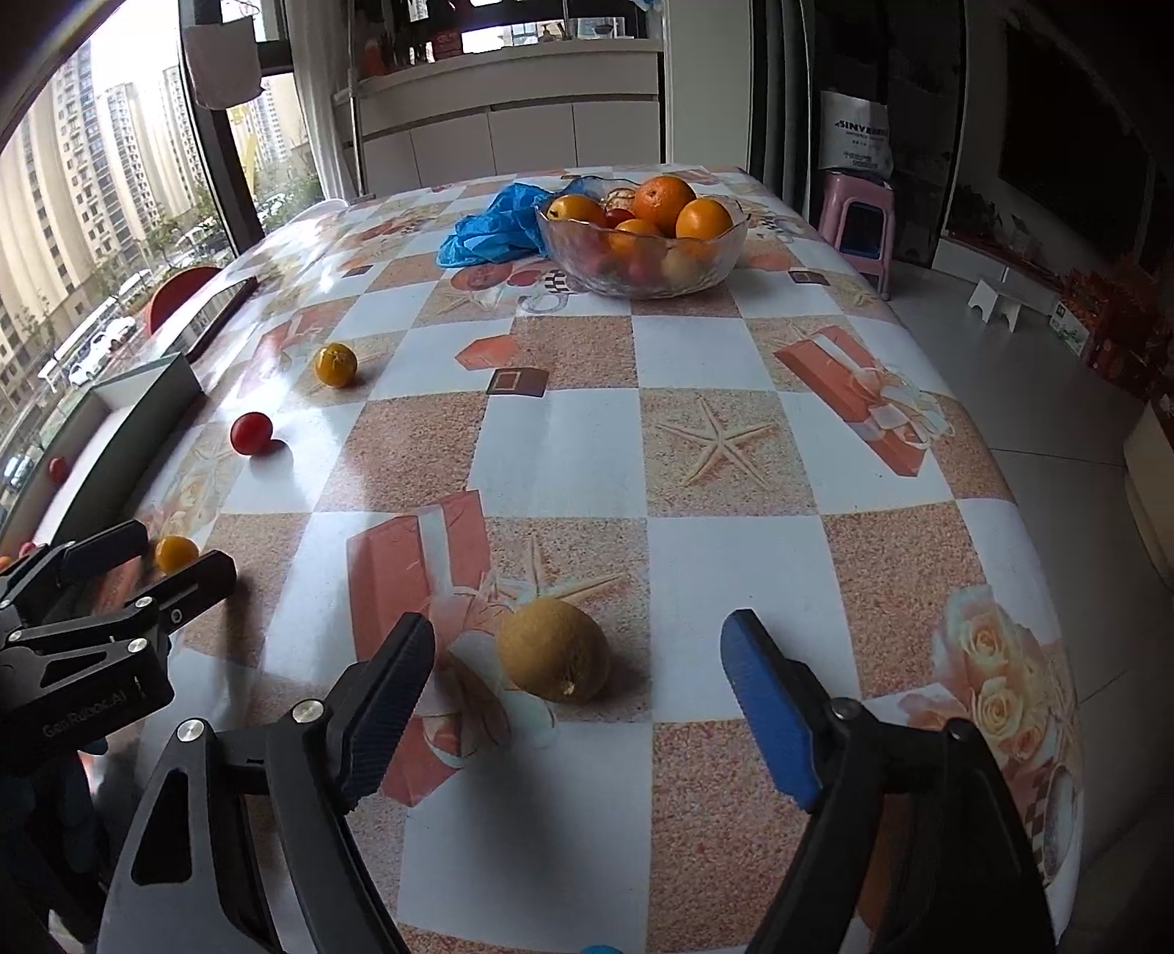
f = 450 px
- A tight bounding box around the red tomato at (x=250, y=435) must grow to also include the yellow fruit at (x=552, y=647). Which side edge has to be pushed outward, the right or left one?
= right
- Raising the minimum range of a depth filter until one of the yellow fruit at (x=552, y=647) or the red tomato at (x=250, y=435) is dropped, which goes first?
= the yellow fruit
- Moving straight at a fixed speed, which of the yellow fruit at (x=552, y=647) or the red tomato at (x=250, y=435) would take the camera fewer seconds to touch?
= the yellow fruit
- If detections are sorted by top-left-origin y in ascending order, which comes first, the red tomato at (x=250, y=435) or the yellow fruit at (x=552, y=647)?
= the red tomato
